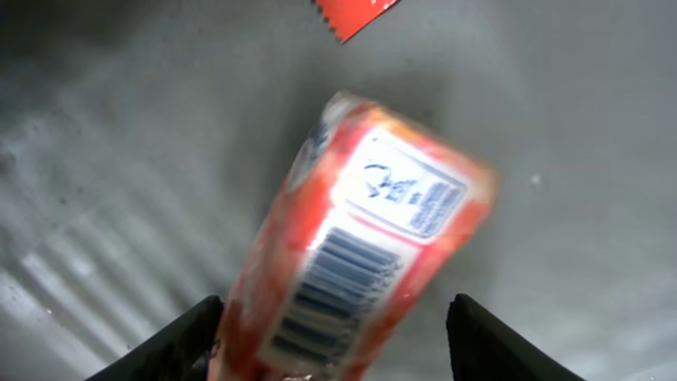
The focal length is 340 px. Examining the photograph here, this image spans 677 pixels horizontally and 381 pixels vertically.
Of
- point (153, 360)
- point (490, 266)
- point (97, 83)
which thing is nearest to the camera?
point (153, 360)

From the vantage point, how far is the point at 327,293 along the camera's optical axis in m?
0.074

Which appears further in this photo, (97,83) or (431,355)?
(431,355)

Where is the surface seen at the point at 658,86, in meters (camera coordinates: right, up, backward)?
(0.098, 0.032, -0.104)

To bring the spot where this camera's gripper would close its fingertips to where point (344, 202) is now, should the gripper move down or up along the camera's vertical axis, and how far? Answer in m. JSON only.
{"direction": "up", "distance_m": 0.032}

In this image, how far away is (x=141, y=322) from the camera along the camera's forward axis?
0.393ft

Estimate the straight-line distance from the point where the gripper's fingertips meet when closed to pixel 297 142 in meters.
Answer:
0.050

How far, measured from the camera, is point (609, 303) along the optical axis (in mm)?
129

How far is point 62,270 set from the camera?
4.41 inches

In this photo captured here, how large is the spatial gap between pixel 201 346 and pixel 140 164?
0.188ft

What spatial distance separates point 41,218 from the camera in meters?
0.106

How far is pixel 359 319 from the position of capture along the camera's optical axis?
0.248ft

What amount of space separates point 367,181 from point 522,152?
67mm

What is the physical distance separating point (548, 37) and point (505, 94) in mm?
19

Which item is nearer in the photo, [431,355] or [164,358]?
[164,358]

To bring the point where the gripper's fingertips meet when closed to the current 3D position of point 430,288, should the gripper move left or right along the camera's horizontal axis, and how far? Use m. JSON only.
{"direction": "right", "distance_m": 0.033}

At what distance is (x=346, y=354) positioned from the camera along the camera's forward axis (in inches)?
3.08

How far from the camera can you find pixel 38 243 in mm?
109

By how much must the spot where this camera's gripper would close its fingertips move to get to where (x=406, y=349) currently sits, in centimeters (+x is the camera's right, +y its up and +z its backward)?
(2.7, -2.6, -3.5)

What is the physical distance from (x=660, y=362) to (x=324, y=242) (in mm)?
162

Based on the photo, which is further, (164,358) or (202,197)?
(202,197)

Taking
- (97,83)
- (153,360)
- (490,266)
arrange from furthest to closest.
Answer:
(490,266) → (97,83) → (153,360)

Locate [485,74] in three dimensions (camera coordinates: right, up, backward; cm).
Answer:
(4.2, 3.4, -9.9)

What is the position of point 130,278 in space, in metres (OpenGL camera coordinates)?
(-0.070, -0.029, -0.114)

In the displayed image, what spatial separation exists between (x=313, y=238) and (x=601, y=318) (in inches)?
5.07

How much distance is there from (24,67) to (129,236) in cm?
5.4

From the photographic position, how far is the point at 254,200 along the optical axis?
108 mm
